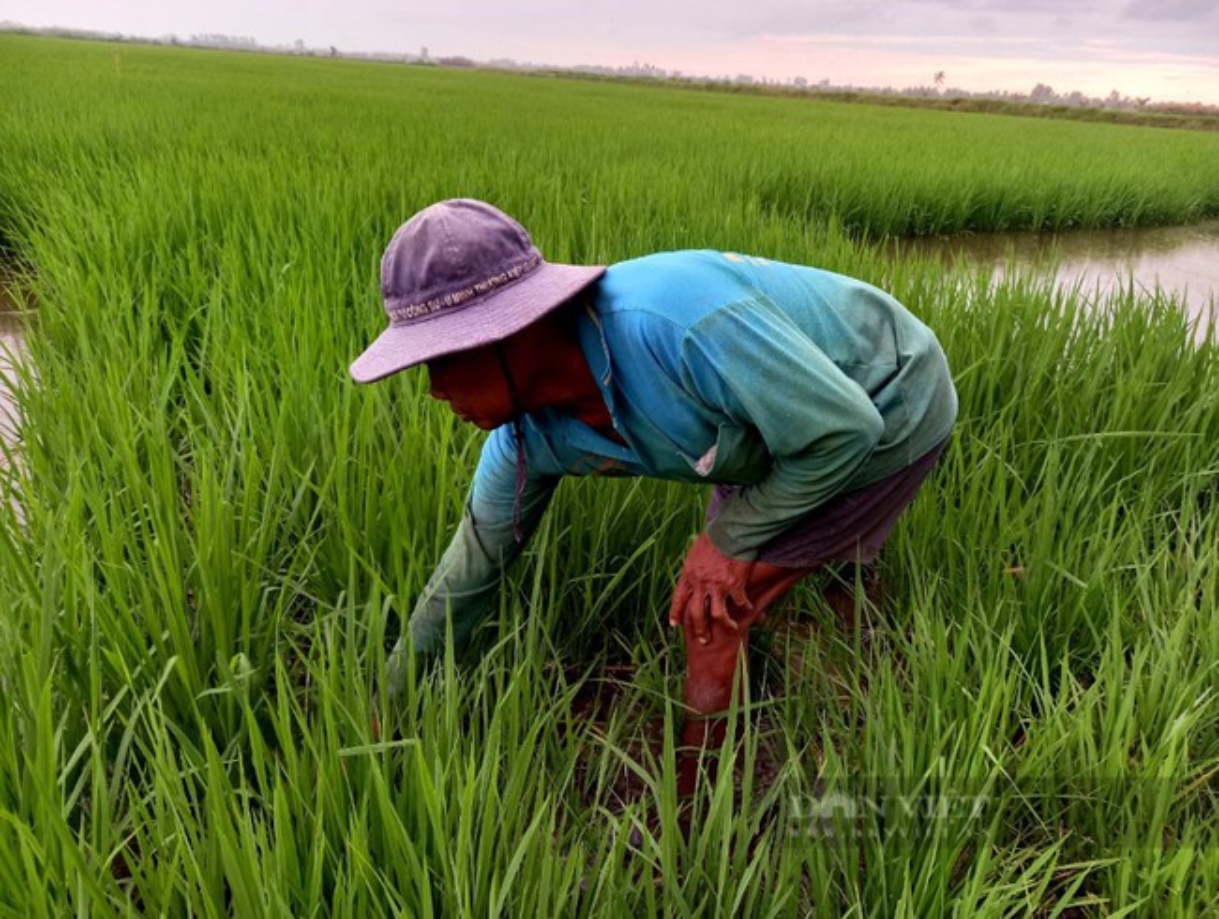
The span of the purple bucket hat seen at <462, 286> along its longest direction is 32.0 cm.
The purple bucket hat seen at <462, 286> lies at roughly 119.3 cm from the camera.
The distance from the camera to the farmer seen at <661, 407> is 135.4 cm.
